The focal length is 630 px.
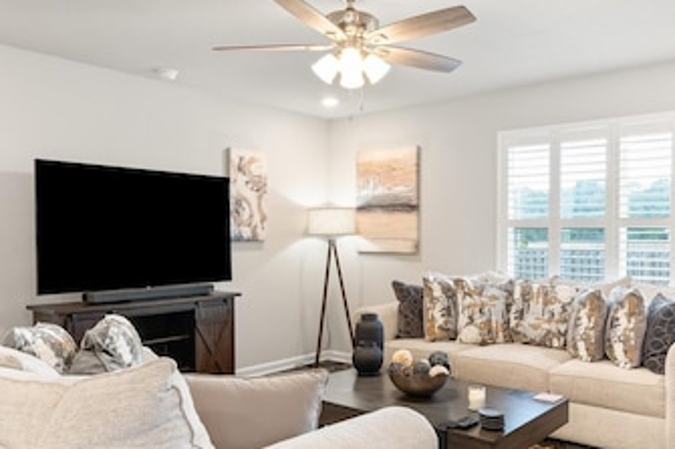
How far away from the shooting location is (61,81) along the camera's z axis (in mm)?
4580

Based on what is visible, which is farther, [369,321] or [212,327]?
[212,327]

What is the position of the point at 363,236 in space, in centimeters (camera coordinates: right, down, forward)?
(27, 13, 613)

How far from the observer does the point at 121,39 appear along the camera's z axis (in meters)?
4.11

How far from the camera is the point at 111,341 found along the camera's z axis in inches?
93.1

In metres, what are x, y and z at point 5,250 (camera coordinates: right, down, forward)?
(-2.16, 0.18, 4.32)

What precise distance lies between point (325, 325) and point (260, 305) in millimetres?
898

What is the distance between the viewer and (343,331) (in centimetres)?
633

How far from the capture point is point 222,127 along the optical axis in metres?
5.55

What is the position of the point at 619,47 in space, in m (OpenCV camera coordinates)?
(1.80, -1.12, 3.98)

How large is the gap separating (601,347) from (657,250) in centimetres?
111

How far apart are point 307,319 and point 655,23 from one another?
399 cm

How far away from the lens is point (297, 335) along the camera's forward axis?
610cm

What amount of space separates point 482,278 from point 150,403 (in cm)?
358

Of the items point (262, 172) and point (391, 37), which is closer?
point (391, 37)

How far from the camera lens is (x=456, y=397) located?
9.88 ft

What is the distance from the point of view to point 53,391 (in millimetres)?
1322

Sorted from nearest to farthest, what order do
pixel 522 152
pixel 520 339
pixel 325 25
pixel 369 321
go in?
pixel 325 25, pixel 369 321, pixel 520 339, pixel 522 152

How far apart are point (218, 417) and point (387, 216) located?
4.41 m

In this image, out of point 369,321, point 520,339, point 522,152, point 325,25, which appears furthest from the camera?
point 522,152

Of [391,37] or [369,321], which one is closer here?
[391,37]

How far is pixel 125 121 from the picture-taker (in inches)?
194

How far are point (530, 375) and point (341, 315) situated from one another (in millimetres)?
2943
